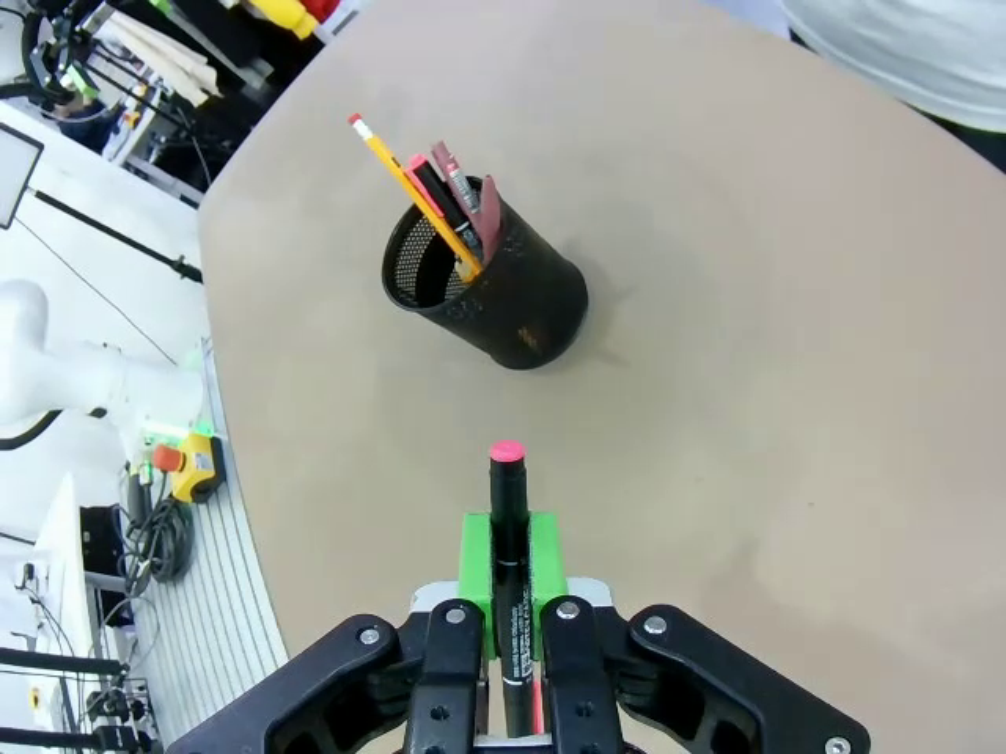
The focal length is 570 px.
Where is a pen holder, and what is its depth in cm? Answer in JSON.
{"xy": [522, 310], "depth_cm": 31.4}
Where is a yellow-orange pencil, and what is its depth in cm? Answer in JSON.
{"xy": [379, 148], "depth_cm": 30.3}
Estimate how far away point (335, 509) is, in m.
0.426
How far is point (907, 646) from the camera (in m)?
0.199
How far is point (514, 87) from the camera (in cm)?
46.1
